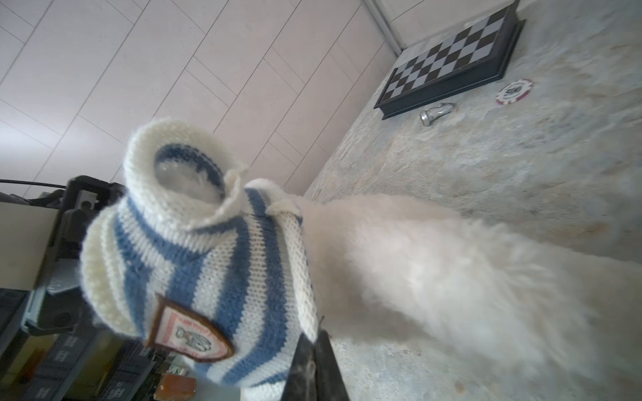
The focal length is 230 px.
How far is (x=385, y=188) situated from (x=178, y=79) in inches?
22.74

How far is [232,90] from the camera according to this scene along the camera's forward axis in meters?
0.62

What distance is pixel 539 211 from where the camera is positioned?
24.2 centimetres

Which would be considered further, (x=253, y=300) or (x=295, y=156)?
(x=295, y=156)

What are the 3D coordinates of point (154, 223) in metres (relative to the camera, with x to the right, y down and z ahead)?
(-0.054, 0.002, 0.079)

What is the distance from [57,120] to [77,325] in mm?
640

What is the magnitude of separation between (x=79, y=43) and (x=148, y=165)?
0.71 metres

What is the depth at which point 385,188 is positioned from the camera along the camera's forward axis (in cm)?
43.9

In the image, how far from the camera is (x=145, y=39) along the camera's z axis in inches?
21.16

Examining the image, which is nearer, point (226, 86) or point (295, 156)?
point (226, 86)

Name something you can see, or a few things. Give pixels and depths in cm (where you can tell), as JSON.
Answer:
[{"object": "teddy bear", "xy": [433, 278]}, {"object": "striped knit sweater", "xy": [243, 249], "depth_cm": 9.2}]

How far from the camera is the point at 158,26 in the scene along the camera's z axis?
53.9cm

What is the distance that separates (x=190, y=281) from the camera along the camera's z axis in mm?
87

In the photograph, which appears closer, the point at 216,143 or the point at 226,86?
the point at 216,143

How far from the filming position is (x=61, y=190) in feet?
0.58

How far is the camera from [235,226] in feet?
0.30

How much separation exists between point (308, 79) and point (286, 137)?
17.3 cm

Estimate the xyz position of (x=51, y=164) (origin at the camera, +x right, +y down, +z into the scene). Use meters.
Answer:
(-0.620, -0.121, 0.542)
